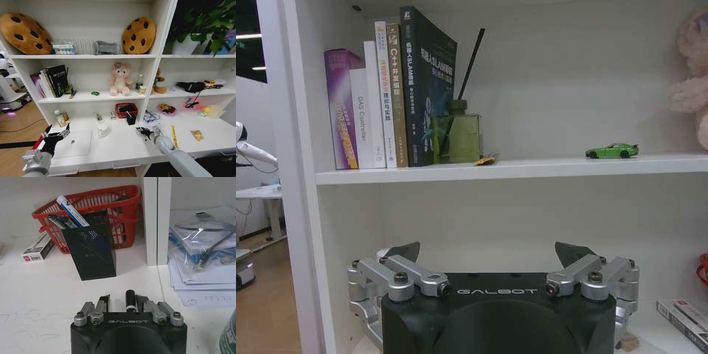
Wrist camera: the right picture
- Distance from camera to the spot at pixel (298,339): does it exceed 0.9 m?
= yes
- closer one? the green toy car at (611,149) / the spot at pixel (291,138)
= green toy car at (611,149)
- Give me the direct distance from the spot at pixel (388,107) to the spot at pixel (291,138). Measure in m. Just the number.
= 0.370
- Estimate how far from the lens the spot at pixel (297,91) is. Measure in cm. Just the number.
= 43.7
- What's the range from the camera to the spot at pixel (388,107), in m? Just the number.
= 0.480
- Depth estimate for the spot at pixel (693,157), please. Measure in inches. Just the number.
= 17.2
